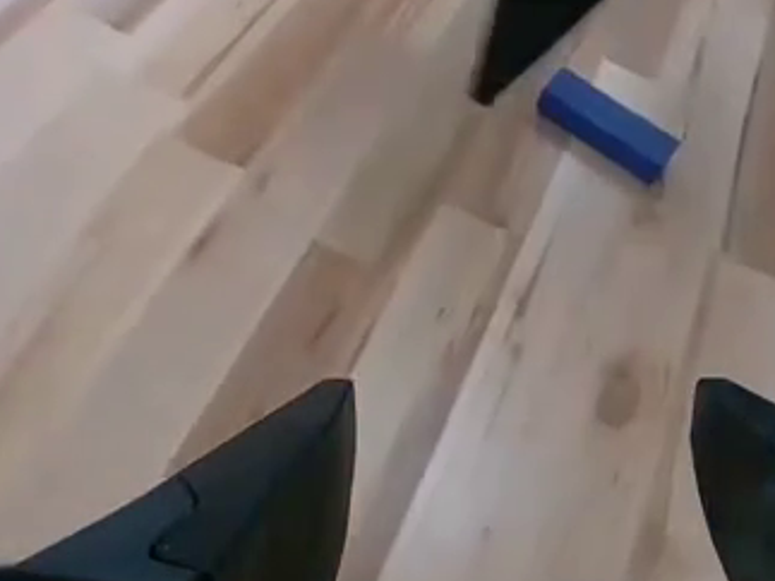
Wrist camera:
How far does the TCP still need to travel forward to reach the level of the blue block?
Around 12.6 inches.

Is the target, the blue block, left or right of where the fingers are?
Right.

